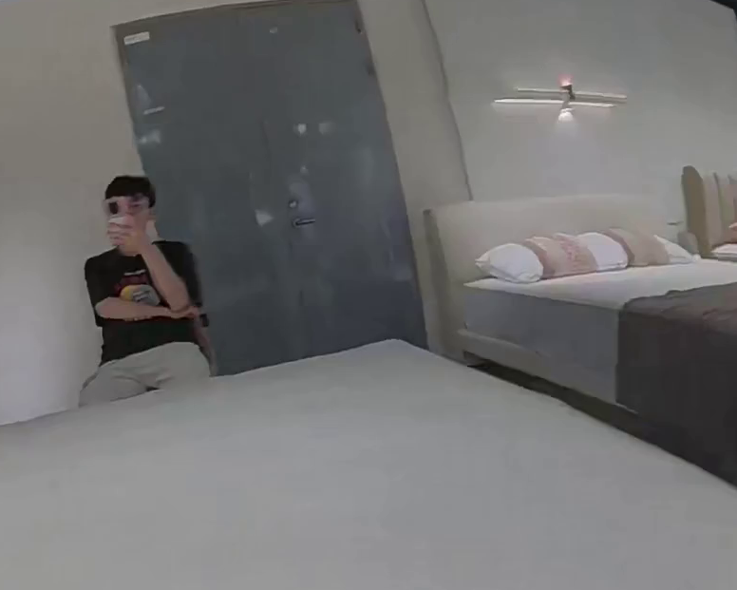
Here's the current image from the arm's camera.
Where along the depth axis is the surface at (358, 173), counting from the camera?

317 centimetres

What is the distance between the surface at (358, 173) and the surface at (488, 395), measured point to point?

241 centimetres

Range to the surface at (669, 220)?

387 centimetres

